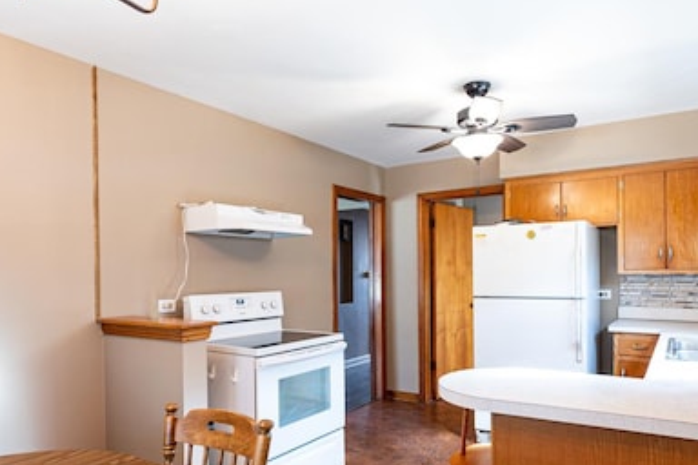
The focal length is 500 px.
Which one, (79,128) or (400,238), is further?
(400,238)

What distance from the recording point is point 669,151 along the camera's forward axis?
133 inches

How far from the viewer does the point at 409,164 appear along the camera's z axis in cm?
488

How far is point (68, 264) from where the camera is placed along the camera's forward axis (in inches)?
105

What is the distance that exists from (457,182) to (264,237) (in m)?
1.97

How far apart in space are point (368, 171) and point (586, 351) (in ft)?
8.35

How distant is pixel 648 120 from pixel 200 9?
2.98 meters

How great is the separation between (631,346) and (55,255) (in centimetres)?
342

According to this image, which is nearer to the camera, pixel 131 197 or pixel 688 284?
pixel 131 197

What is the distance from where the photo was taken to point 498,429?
142 centimetres

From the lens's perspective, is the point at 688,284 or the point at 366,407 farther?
the point at 366,407

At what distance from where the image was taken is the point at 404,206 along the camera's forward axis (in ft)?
16.1

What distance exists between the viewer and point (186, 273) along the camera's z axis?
3.19 metres

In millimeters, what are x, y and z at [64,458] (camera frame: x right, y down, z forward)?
(-831, 673, 1499)

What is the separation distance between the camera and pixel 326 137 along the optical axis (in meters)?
4.08

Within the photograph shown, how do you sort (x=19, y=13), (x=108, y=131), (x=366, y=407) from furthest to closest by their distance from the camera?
(x=366, y=407) → (x=108, y=131) → (x=19, y=13)

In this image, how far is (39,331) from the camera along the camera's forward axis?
252 centimetres

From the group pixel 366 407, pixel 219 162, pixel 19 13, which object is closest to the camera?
pixel 19 13

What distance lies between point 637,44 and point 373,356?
3405 millimetres

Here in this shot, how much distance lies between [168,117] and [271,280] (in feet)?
4.23

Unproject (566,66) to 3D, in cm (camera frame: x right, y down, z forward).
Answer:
(118, -88, 269)

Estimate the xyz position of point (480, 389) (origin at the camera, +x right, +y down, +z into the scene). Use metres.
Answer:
(0.40, 0.48, 1.44)

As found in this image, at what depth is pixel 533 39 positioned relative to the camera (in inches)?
94.6
